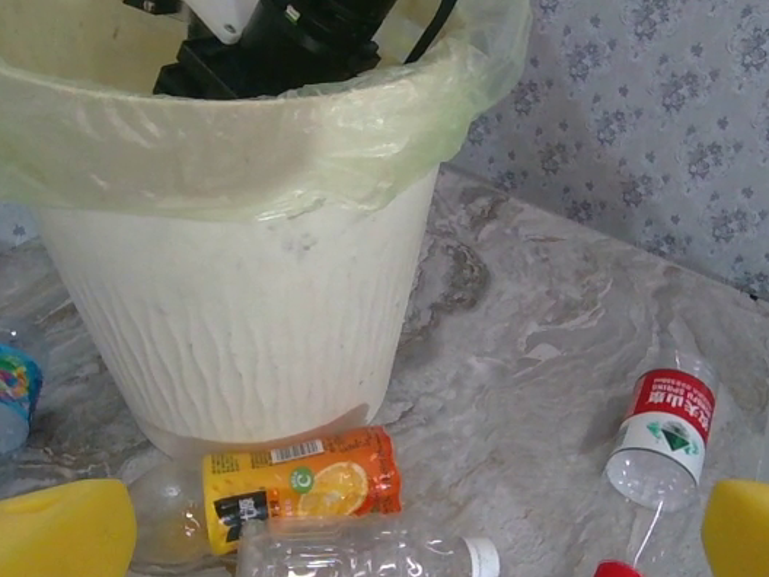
With the gripper as reference, the orange-labelled bottle at pixel (302, 485) sits to the left.
Along the gripper's pointing direction, the orange-labelled bottle at pixel (302, 485) lies ahead of the fingertips by 20 cm.
